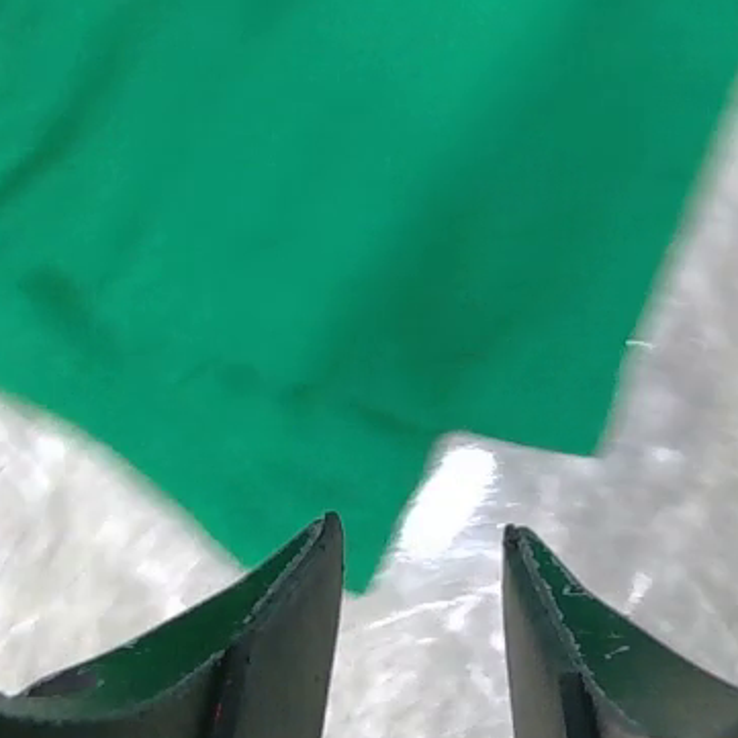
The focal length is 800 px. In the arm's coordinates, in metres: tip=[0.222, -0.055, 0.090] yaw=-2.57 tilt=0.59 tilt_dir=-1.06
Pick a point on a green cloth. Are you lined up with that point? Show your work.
Green cloth: at (281, 217)
Where the gripper would land: (422, 420)
Gap right in the image ≈ -0.038 m
Gap up in the image ≈ 0.056 m
Image right, in the arm's axes = (cos(yaw), sin(yaw)) = (cos(-2.57), sin(-2.57)) = (-0.841, -0.541)
Image up, in the arm's axes = (-sin(yaw), cos(yaw)) = (0.541, -0.841)
Move = gap right × image right + gap up × image up = -0.038 × (-0.841, -0.541) + 0.056 × (0.541, -0.841) = (0.062, -0.027) m
New position = tip + move = (0.222, -0.055) + (0.062, -0.027) = (0.284, -0.082) m
Length of the move = √(0.062² + (-0.027)²) = 0.068 m
Lined up (within 0.02 m)? 0.068 ≥ 0.02, so no
